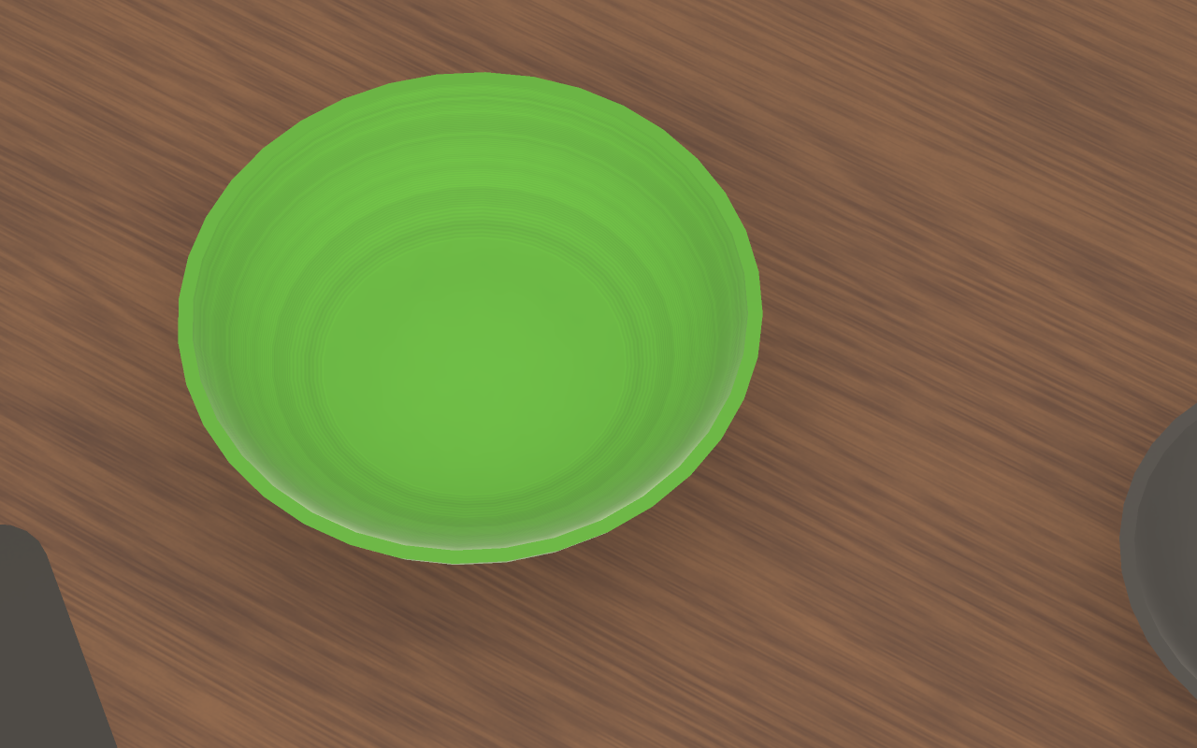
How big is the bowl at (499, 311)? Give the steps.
Actual size ≈ 12.0 cm
Edges: (184, 375), (754, 261)
Size in pixels = √((754 - 184)² + (375 - 261)²) = 581 px
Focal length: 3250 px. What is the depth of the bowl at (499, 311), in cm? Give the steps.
Distance from the camera = focal length × actual size / size in pixels = 3250 × 12.0 / 581 = 67.1 cm
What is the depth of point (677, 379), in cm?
68.0
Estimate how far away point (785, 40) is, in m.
0.738
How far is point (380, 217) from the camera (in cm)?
70.4
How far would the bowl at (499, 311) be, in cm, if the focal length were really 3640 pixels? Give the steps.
Distance from the camera = focal length × actual size / size in pixels = 3640 × 12.0 / 581 = 75.2 cm
